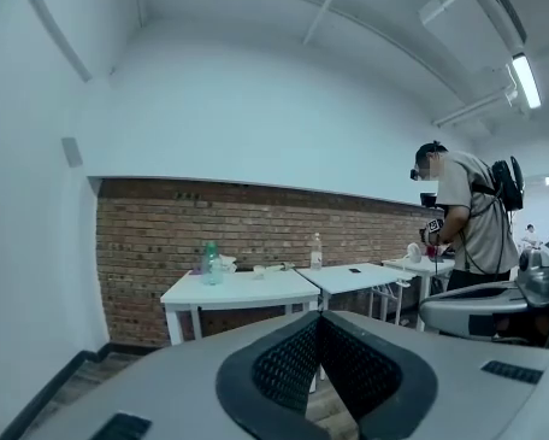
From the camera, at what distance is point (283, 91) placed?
113.9cm

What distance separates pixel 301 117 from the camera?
1170mm

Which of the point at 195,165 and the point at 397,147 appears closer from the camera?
the point at 195,165

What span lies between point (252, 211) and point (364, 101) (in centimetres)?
134.9

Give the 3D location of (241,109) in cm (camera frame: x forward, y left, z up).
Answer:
(107.5, 23.2, 69.1)

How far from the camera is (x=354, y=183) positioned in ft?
4.163

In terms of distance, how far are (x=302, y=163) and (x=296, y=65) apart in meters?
0.810

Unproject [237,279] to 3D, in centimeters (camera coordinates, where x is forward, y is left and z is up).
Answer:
(88.6, 18.6, -28.6)

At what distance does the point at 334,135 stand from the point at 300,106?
1.056 ft

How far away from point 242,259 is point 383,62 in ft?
7.223

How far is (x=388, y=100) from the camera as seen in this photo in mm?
1381

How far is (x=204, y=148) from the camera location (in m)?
1.033

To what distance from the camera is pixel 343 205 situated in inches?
50.61

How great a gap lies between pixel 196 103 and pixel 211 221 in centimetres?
72.1

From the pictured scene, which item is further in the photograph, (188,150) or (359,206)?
(359,206)

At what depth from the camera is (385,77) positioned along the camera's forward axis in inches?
55.11

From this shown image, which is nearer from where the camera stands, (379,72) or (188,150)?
(188,150)

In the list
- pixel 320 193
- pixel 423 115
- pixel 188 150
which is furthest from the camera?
pixel 423 115

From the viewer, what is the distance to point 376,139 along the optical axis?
132.4 cm

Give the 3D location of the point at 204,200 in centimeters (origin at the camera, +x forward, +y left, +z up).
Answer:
(108.0, 41.6, 11.2)

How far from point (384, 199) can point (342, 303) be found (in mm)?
930

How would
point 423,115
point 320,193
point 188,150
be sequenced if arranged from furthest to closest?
point 423,115, point 320,193, point 188,150

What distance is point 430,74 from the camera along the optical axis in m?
1.294
